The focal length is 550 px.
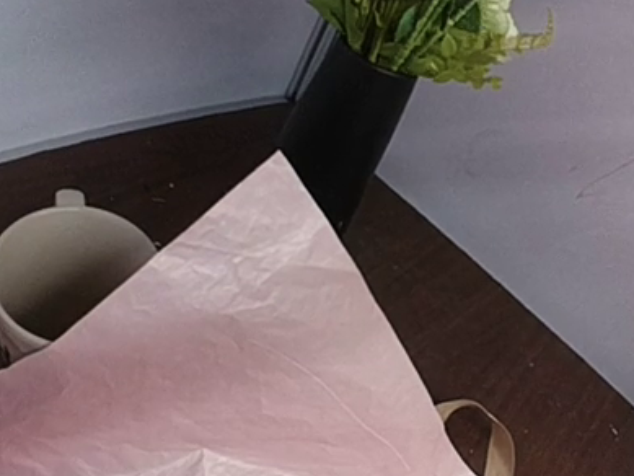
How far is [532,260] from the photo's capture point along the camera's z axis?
25.90 inches

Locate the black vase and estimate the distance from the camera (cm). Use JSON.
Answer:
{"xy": [343, 131], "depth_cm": 41.5}

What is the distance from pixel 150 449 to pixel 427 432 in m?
0.180

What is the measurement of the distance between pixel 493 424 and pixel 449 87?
424 millimetres

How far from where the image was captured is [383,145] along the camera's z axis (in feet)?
1.445

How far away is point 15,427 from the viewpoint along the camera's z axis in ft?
0.808

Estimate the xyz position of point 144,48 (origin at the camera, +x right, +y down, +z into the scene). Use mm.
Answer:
(-191, -204, 554)

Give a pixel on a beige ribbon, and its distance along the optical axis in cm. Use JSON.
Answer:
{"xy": [483, 440], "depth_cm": 43.7}

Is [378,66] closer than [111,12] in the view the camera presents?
Yes

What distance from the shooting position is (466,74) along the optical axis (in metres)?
0.373

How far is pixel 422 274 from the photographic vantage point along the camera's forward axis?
58.5 cm

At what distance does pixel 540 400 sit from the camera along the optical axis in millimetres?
503

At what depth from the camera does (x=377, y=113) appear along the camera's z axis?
409 mm

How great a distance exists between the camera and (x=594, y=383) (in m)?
0.553

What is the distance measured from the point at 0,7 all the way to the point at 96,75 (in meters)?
0.144

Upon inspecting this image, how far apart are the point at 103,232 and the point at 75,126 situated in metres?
0.326

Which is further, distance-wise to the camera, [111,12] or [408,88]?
[111,12]

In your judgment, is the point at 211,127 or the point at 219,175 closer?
the point at 219,175

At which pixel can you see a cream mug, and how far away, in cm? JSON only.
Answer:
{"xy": [54, 269], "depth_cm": 28.4}

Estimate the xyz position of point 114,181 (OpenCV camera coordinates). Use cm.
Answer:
(-20.0, -5.6, 51.7)
